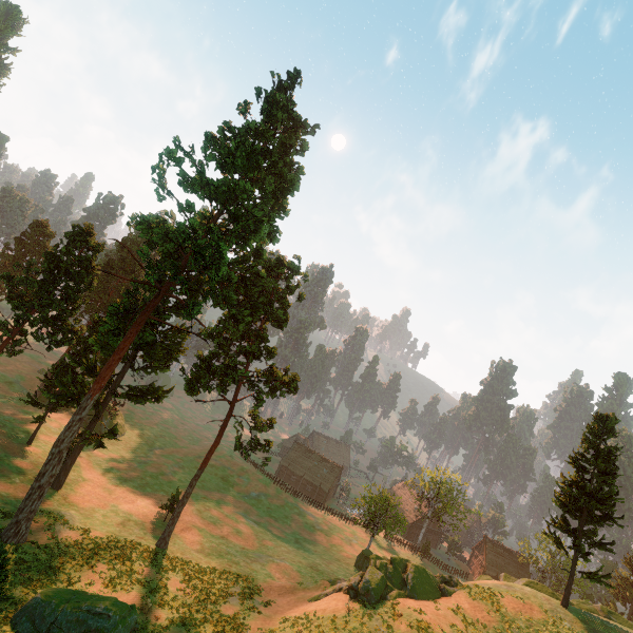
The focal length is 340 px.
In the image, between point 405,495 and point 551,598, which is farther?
point 405,495

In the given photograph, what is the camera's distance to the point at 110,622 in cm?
1723

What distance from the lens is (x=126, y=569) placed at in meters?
25.9

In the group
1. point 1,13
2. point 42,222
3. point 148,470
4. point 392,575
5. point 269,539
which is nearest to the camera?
point 392,575

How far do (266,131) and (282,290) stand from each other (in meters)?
15.1

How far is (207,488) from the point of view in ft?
169

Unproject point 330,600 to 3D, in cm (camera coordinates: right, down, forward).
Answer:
(106, 2103, 2541)

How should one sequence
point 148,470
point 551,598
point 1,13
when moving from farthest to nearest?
point 1,13, point 148,470, point 551,598

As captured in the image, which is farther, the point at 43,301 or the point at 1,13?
the point at 1,13

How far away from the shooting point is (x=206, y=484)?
52886 mm

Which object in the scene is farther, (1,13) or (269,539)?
(1,13)

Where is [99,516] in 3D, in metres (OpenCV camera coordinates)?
(-20.97, 19.22, 33.23)

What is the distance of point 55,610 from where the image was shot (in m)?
17.4

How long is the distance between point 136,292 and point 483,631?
3833 centimetres

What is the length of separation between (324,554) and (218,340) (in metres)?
34.4

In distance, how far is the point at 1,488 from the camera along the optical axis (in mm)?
30149

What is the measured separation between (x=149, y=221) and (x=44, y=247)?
130ft

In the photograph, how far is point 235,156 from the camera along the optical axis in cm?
2627

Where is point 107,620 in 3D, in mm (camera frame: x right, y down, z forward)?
(-10478, 15165, 17267)

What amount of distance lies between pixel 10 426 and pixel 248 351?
34155 mm

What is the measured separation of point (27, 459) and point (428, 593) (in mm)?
41785

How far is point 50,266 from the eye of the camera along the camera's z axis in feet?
111

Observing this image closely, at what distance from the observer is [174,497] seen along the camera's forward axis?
3799 centimetres
